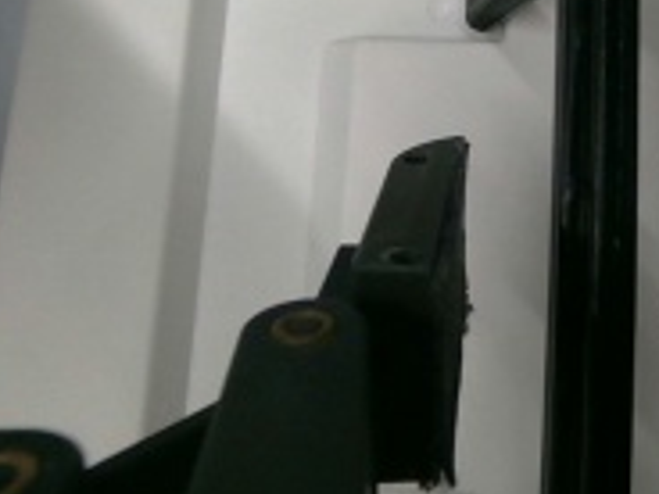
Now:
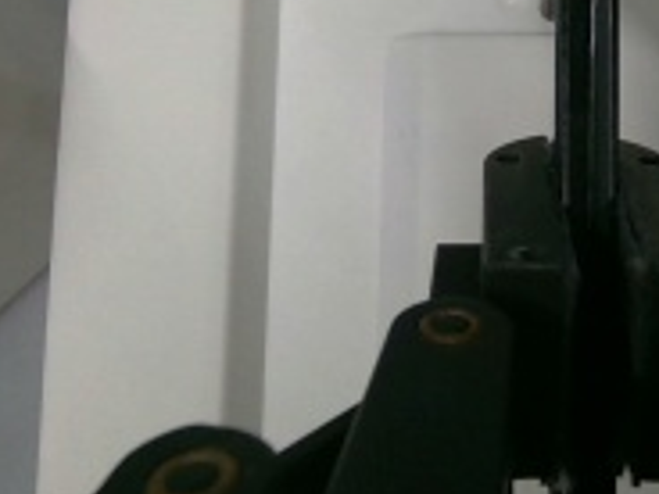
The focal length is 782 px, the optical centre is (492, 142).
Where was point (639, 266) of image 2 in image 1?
on the gripper
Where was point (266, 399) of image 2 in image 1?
out of view
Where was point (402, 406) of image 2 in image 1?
on the gripper
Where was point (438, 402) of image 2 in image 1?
on the gripper
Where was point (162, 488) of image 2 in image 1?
on the gripper
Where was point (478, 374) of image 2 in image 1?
on the gripper
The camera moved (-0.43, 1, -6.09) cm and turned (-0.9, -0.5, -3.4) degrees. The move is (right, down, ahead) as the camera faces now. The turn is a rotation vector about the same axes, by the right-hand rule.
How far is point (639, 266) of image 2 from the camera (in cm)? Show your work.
Same point in image 1: it moves with the camera, so can't triangulate
Depth ≈ 7.4 cm
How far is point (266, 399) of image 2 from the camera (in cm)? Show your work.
Same point in image 1: out of view, so can't triangulate
Depth ≈ 12.3 cm
